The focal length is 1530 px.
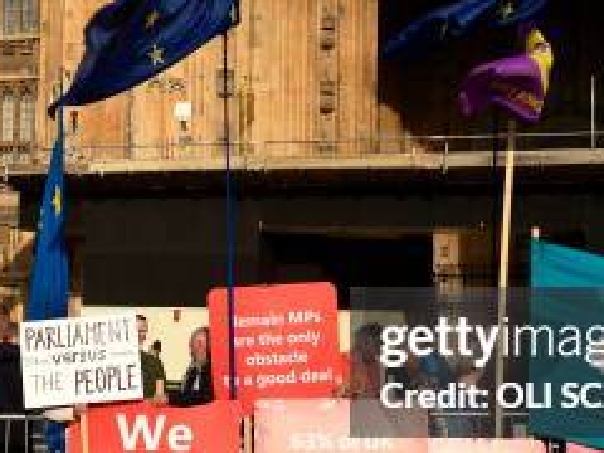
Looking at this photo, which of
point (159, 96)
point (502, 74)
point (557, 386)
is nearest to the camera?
point (557, 386)

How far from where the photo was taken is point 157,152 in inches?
1148

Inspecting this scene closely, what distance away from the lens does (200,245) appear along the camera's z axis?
1046 inches

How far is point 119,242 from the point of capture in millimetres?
26924

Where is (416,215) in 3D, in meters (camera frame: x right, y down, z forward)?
(1.91, -0.19, 25.78)

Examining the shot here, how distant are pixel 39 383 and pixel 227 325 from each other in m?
1.87

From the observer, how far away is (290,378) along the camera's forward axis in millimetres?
13740

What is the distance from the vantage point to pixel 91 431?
13.5 m

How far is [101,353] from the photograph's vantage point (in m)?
13.4

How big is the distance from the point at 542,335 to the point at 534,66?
13.6ft

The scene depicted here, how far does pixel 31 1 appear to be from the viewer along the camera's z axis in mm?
36360

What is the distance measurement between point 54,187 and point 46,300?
44.1 inches

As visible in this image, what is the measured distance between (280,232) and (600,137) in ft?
34.3

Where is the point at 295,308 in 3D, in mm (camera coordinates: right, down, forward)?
(-59, 733, 13735)

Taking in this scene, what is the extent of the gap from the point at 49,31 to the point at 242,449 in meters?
20.9

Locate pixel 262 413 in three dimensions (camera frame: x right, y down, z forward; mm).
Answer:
(-340, 1622, 13244)

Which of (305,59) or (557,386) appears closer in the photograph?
(557,386)

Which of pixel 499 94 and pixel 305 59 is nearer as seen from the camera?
pixel 499 94

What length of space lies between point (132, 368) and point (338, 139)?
53.8 ft

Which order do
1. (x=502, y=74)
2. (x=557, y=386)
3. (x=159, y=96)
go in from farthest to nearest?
(x=159, y=96), (x=502, y=74), (x=557, y=386)

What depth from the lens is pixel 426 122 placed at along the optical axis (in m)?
35.5

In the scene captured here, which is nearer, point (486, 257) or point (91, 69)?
point (91, 69)

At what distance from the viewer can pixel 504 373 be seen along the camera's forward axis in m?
13.4
